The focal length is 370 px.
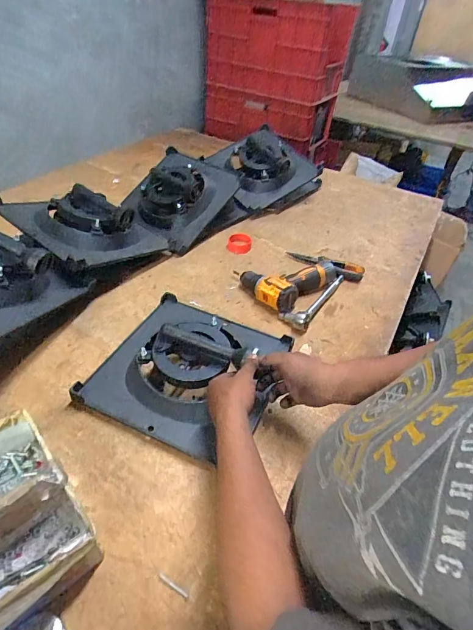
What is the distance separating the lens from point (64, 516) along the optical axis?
487mm

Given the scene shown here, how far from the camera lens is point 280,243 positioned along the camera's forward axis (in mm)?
1065

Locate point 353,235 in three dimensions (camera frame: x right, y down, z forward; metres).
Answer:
(0.359, -0.244, 1.137)

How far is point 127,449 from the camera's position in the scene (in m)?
0.576

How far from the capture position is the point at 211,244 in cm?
104.6

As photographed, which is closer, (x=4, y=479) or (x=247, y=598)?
(x=247, y=598)

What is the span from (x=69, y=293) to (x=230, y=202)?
0.594m

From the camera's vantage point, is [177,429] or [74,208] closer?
[177,429]

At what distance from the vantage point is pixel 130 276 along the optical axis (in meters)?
0.867

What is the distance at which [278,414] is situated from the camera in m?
0.652

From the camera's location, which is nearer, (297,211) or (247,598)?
(247,598)

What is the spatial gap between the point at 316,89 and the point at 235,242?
3.267 ft

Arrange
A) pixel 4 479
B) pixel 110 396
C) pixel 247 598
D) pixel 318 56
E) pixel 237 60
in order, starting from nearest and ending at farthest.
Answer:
pixel 247 598 → pixel 4 479 → pixel 110 396 → pixel 318 56 → pixel 237 60

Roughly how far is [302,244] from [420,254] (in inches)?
12.90

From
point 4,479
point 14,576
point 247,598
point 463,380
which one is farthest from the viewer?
point 4,479

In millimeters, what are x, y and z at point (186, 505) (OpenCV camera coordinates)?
(-70, 266, 516)

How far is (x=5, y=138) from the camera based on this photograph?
1224 millimetres

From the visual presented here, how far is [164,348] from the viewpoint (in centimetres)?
63.1

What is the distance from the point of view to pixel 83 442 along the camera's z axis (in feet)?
1.886

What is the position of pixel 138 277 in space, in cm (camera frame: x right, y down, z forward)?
(-23.3, -8.9, 88.3)

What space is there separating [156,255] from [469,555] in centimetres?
86.4

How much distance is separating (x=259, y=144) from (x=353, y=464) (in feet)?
3.850

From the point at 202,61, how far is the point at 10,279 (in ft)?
6.706
